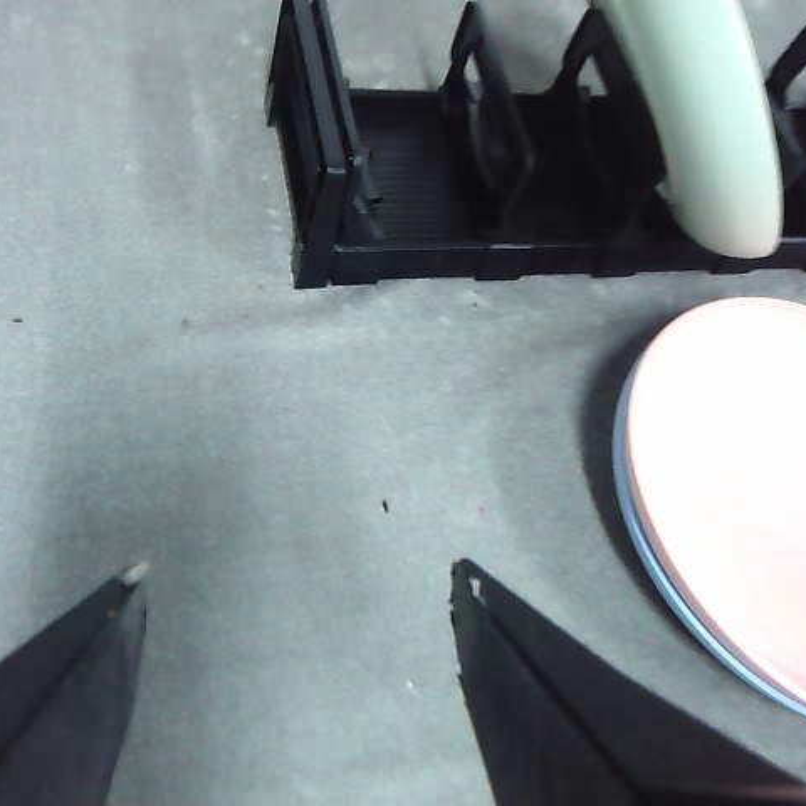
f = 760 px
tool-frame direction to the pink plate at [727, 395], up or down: down
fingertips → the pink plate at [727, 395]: 33.4 cm
